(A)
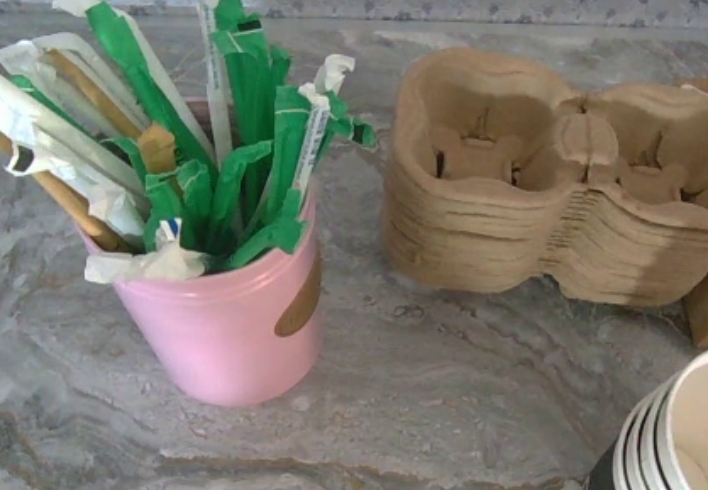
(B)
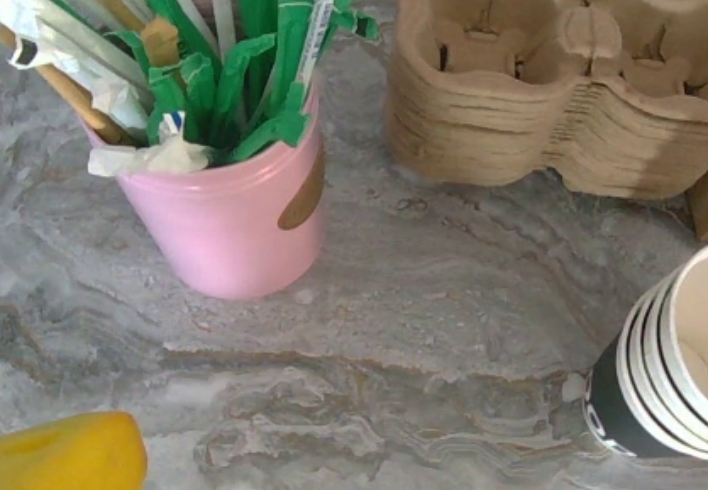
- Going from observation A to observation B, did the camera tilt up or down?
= down
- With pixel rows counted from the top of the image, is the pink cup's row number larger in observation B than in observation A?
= no
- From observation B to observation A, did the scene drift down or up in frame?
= down
